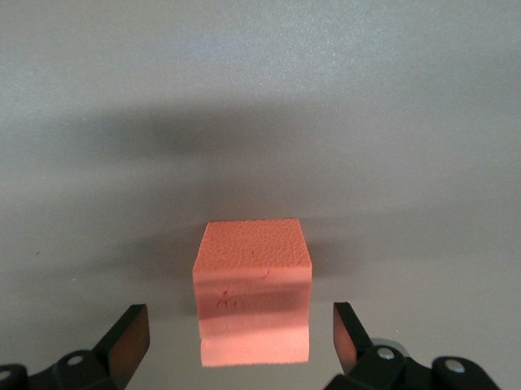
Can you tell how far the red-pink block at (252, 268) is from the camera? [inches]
roughly 5.8 inches

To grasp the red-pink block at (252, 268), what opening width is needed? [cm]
roughly 5.4 centimetres

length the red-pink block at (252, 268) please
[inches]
roughly 3.1 inches

